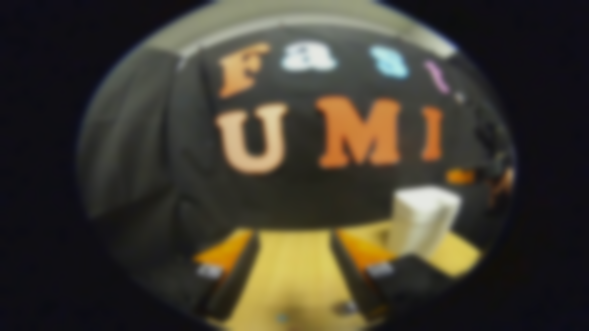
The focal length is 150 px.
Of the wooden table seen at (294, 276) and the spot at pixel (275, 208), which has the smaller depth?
The wooden table seen at (294, 276)
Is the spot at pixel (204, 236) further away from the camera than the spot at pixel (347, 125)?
Yes
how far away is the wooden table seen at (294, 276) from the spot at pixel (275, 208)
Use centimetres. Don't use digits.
Thirty-two centimetres
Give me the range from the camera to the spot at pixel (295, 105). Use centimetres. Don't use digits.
Forty-nine centimetres
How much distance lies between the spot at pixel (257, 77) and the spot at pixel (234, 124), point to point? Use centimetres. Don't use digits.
Twenty-four centimetres
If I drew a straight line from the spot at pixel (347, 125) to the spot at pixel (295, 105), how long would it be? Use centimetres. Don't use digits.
Twenty-one centimetres
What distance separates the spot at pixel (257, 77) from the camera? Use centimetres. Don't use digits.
Forty-eight centimetres
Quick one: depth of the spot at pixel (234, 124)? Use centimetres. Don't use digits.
Fifty-three centimetres
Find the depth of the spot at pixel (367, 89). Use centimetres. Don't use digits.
Forty-four centimetres
